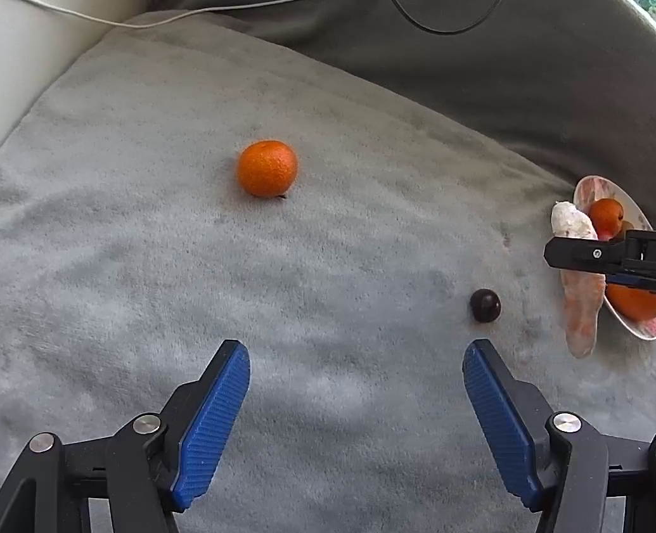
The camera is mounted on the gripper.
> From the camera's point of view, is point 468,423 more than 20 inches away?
no
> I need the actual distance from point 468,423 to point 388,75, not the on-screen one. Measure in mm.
310 millimetres
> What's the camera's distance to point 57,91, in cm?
22.2 centimetres
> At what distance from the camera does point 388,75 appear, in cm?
34.0 centimetres
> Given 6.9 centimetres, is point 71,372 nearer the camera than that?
no
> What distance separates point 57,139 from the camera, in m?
0.210 metres
